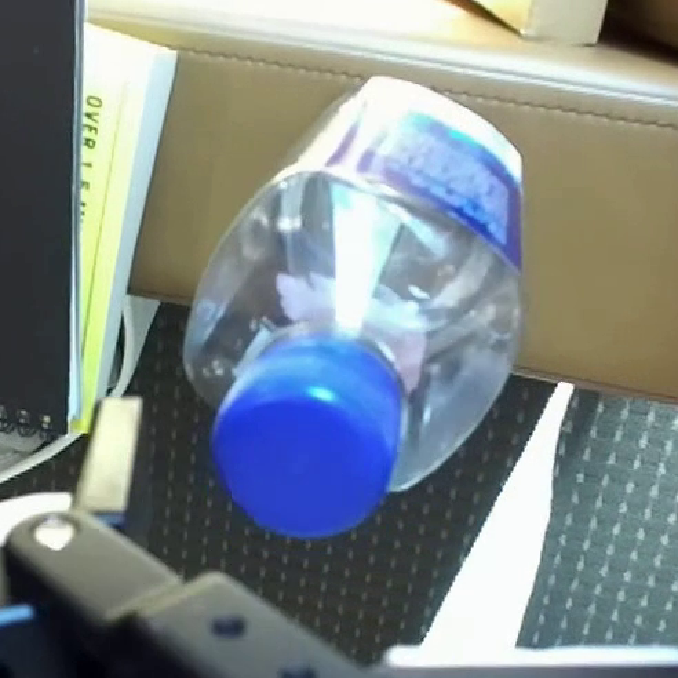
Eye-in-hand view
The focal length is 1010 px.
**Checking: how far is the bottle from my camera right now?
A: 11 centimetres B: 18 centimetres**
B

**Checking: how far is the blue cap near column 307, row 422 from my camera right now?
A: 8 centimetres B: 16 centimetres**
B

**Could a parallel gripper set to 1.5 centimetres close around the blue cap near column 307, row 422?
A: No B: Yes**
A

